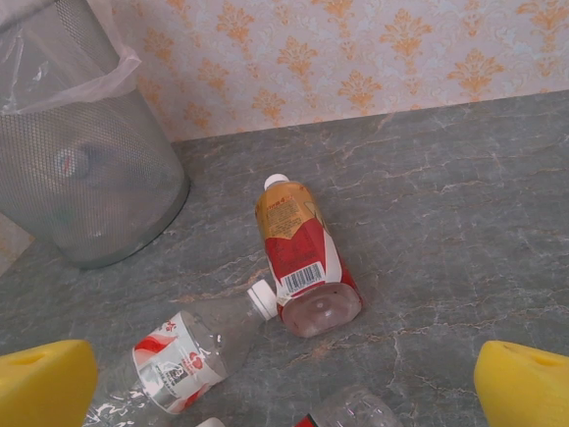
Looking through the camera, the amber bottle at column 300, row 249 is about 31.2 centimetres away.
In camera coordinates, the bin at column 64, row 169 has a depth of 40.8 centimetres.
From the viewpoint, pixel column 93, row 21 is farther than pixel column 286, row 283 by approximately 11.2 centimetres.
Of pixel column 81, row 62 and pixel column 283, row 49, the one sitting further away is pixel column 283, row 49.
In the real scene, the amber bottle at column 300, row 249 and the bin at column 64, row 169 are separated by 27.7 centimetres, point to point.
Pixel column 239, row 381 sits 32.1 centimetres from the camera.
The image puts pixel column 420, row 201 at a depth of 39.1 centimetres.
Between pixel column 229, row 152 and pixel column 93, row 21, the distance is 25.2 centimetres.
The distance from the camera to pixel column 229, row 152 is 59.9 centimetres.
